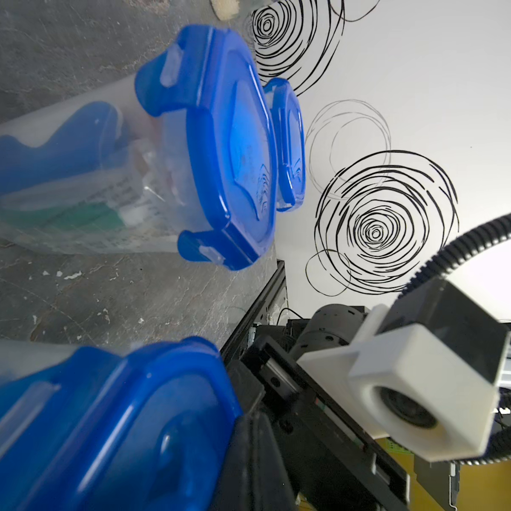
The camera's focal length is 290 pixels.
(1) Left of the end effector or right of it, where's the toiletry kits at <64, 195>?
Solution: Pretty sure it's left.
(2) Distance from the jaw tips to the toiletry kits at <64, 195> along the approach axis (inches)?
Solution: I'd say 2.3 inches.
